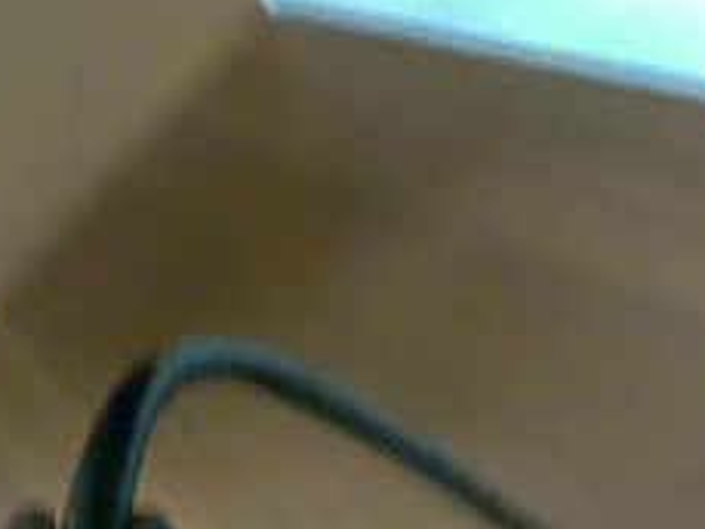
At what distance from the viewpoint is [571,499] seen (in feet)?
1.895

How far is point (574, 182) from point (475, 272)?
87mm

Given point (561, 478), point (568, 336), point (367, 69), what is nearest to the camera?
point (561, 478)

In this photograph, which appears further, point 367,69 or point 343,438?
point 367,69

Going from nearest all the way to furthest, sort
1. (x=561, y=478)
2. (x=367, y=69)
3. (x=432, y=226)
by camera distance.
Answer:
(x=561, y=478), (x=432, y=226), (x=367, y=69)

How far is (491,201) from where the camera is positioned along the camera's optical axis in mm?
725

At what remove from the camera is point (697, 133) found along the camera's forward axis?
689 mm

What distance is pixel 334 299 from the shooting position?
0.730 metres

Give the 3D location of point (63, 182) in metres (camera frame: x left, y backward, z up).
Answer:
(0.269, -0.908, 0.076)

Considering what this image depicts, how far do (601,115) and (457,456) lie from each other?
26.3cm

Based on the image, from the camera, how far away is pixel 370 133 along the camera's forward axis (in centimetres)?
82.0

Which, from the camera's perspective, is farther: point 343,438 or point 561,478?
point 343,438

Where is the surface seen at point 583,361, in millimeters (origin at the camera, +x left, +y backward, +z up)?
(-125, -623, -54)

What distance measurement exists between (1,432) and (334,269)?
30.3 cm

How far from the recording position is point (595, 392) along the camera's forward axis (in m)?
0.611

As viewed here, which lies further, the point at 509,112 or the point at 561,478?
the point at 509,112

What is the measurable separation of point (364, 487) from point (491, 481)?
7.5 cm

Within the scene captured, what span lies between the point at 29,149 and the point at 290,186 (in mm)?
248

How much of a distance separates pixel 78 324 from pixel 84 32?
269mm

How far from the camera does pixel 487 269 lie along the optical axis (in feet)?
2.270

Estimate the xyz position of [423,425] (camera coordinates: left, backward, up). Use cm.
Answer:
(-3.8, -63.9, -9.6)

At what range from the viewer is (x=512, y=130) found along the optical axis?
0.757 m

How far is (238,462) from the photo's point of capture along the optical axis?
2.214ft
